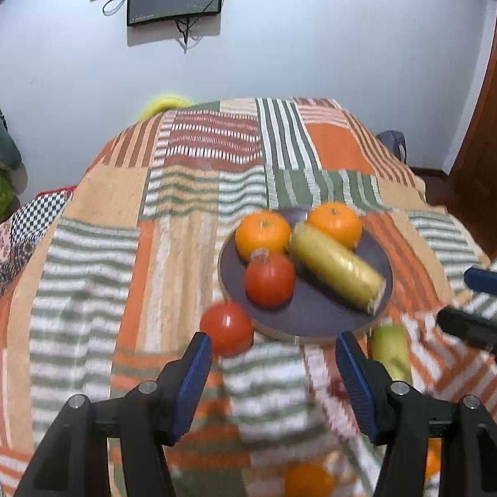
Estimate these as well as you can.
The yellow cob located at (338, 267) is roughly 4.1 centimetres across.
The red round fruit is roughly 4.7 centimetres across.
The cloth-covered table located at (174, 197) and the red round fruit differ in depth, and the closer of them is the red round fruit.
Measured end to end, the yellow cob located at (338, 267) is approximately 10.7 centimetres.
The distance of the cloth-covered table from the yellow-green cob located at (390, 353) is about 33.0 centimetres.
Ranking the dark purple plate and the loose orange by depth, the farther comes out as the dark purple plate.
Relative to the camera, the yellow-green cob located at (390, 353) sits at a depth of 19.1 centimetres.
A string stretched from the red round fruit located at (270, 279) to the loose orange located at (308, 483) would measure 17.0 centimetres.
